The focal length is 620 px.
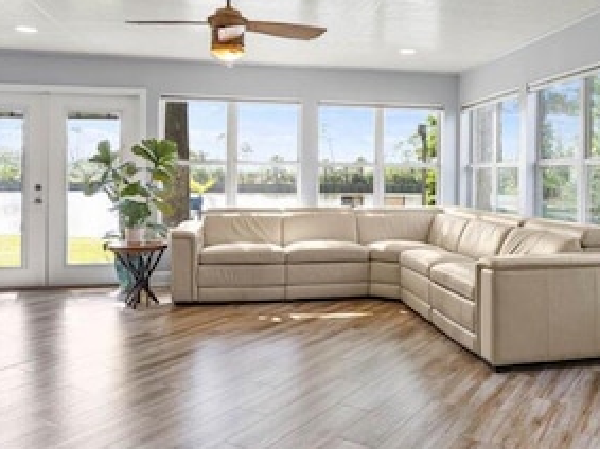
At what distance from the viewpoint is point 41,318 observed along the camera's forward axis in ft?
17.5

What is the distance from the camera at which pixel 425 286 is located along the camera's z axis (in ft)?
16.5

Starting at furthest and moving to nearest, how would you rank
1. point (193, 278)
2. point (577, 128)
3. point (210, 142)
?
point (210, 142)
point (193, 278)
point (577, 128)

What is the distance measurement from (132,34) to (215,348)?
2920 millimetres

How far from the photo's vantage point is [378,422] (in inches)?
120

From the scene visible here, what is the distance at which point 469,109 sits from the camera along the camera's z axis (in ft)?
22.6

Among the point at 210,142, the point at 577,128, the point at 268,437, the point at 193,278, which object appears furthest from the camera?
the point at 210,142

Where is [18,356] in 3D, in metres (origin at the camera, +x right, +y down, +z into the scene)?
(-1.79, 0.84, 4.27)

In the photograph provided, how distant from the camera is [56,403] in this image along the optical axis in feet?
11.2

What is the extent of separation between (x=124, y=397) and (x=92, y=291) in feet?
10.7

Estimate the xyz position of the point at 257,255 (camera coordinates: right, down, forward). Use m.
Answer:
(-0.37, 0.27, 5.87)

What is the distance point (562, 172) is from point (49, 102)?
5121mm

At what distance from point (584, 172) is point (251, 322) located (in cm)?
294

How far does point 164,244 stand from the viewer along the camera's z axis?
19.6 ft

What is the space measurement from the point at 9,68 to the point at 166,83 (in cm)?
151

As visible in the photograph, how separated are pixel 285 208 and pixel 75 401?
3630 millimetres

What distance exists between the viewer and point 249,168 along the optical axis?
703cm

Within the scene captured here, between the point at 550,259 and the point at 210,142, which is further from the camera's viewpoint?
the point at 210,142

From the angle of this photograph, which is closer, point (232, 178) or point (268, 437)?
point (268, 437)

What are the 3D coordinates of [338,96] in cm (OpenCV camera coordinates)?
(46, -149, 701)

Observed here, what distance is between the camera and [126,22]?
188 inches

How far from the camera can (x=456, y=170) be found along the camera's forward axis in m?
7.26
